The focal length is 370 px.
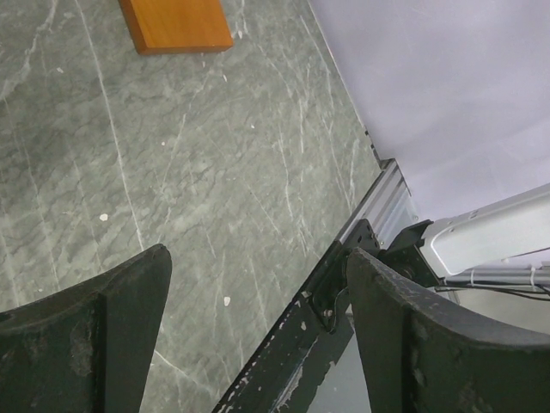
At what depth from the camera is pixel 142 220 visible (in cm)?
35.2

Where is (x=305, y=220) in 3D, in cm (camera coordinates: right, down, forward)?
(4.3, 2.0, 52.8)

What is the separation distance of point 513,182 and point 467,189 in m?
0.078

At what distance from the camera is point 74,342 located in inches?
3.02

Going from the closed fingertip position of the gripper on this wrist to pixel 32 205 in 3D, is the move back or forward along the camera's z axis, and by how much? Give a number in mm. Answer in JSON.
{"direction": "forward", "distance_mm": 139}

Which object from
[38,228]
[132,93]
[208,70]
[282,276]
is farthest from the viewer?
[282,276]

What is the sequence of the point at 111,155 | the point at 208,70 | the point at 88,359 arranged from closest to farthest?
the point at 88,359
the point at 111,155
the point at 208,70

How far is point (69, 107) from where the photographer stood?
31.7 cm

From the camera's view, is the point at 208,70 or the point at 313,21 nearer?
the point at 208,70

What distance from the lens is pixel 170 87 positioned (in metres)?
0.394

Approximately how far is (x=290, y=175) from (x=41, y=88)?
306mm

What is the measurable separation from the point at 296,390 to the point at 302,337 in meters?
0.063

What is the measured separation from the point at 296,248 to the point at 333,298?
0.323 ft

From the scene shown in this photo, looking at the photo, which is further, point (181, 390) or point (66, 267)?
point (181, 390)

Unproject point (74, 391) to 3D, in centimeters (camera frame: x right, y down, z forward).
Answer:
(-4.2, 3.9, 7.7)

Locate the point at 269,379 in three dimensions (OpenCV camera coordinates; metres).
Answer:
(-0.007, 0.206, 0.438)

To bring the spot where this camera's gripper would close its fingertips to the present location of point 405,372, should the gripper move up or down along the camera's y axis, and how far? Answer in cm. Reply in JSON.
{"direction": "down", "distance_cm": 2.0}

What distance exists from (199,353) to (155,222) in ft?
0.464

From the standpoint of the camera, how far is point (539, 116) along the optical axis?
57.2 cm

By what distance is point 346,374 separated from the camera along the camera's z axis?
54.1 centimetres

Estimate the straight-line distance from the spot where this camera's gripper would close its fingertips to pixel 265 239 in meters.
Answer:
0.318

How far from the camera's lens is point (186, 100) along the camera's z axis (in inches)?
16.01

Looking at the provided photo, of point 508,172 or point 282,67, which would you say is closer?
point 282,67

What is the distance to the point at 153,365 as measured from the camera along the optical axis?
341 millimetres

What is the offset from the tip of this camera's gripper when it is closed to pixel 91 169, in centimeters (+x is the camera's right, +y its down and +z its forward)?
(-15.5, -5.1, 17.5)

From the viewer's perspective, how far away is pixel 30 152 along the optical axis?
0.292m

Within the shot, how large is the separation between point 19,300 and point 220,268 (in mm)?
190
